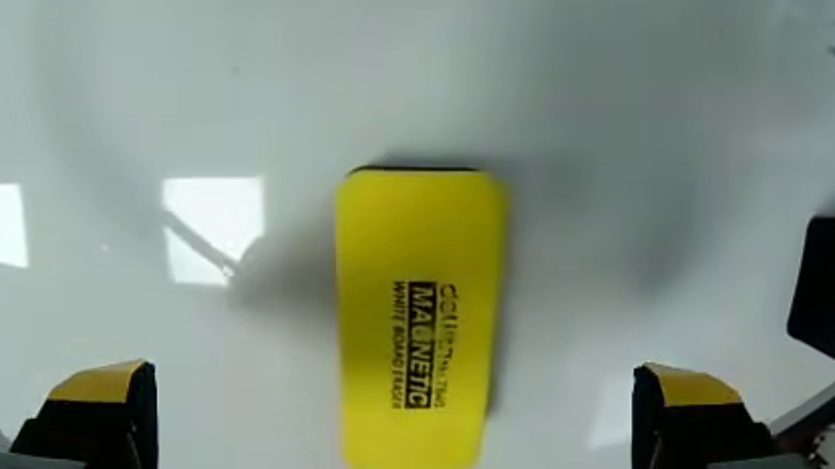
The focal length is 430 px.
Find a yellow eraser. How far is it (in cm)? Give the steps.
Position in the image: (417, 230)
Edge pixels: (339, 321), (493, 321)
Size in the image = 493 − 339 = 154 px
Physical size ≈ 4.8 cm
Distance from the camera = focal length × physical size ÷ size in the image = 430 × 4.8 ÷ 154 = 13.4 cm
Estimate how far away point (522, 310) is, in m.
0.15
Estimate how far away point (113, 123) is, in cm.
14.1
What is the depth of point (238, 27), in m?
0.14
